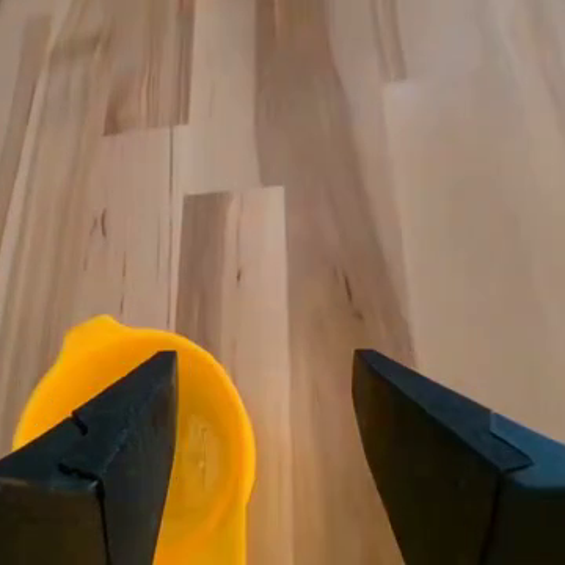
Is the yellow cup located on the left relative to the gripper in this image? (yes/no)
Yes

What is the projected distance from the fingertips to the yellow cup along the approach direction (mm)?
36

